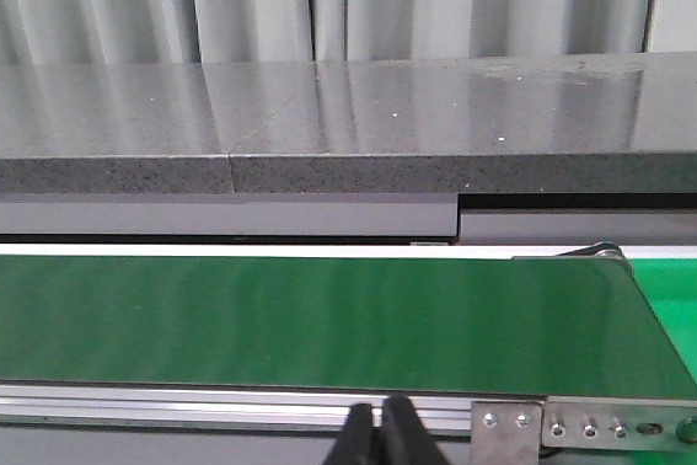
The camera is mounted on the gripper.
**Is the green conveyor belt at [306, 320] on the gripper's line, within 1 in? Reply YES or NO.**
NO

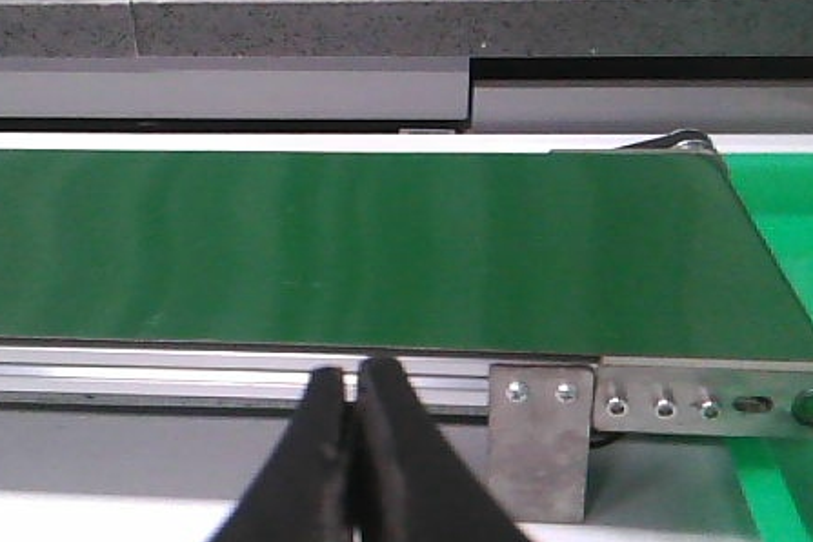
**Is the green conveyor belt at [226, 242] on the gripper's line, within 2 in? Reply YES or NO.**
NO

